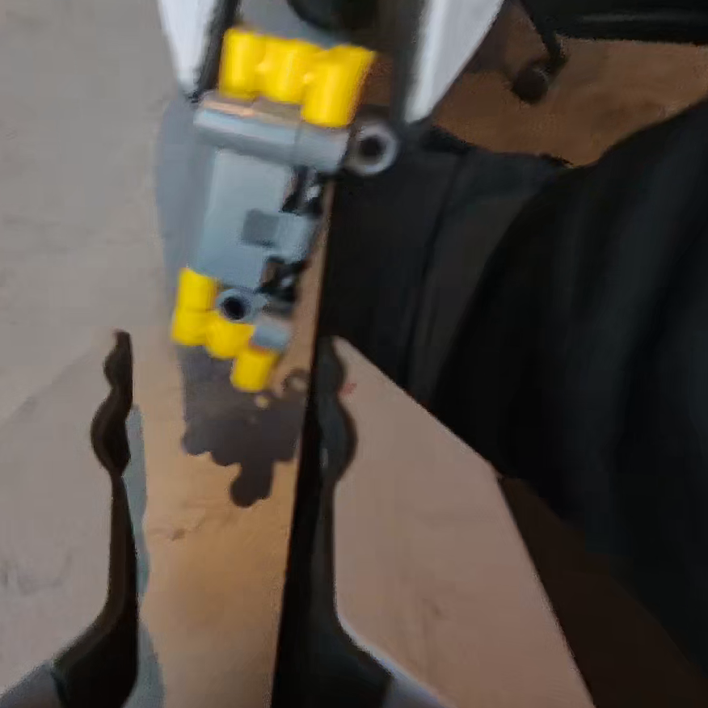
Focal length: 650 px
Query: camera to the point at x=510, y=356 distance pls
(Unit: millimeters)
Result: 245 mm
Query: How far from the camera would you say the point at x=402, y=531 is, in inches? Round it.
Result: 3 in
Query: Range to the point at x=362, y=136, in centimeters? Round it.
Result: 11 cm
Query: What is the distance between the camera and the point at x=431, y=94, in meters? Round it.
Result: 0.11 m
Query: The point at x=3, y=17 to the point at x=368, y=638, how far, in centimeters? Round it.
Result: 24 cm
